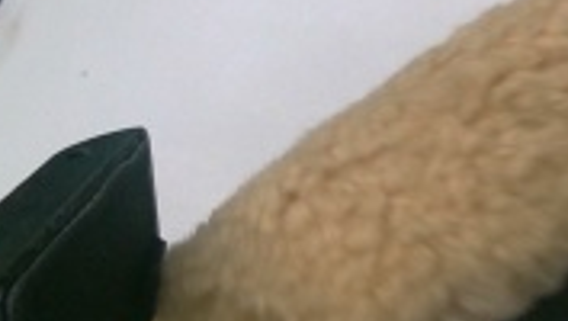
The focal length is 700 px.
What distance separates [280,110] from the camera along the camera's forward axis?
0.881 ft

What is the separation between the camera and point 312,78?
264 mm

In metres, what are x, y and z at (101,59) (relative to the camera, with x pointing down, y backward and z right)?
(-0.052, -0.365, -0.091)

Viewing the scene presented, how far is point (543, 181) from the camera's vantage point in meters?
0.085

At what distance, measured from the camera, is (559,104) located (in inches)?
3.34

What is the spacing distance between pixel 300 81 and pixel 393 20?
43 millimetres

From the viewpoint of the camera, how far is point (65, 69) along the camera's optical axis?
0.383 m

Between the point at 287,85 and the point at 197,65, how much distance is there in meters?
0.058

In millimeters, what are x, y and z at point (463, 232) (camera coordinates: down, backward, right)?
(9, -88, 23)

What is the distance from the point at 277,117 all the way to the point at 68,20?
18.8 centimetres

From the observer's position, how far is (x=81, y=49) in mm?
382

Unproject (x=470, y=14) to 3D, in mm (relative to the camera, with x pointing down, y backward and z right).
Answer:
(-49, -228, 63)

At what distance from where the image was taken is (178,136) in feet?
0.992

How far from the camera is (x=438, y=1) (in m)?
0.239

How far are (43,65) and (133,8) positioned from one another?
0.070 m

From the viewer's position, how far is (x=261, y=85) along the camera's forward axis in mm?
281
